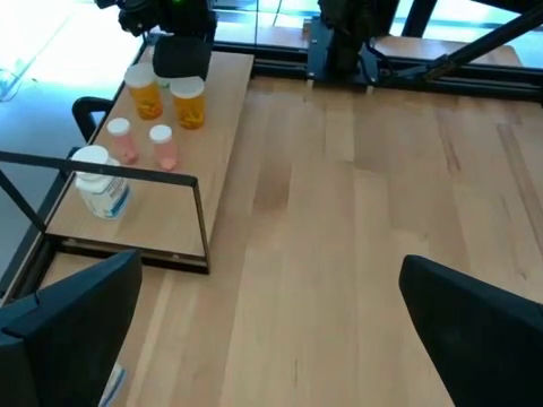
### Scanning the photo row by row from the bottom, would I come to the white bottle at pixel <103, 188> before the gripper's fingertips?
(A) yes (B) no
(B)

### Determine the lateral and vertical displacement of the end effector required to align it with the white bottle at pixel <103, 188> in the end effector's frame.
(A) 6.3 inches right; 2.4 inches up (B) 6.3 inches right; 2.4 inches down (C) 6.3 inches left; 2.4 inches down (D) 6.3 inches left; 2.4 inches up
(C)

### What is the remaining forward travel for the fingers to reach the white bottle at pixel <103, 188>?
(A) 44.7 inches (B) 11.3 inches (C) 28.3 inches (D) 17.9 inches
(B)

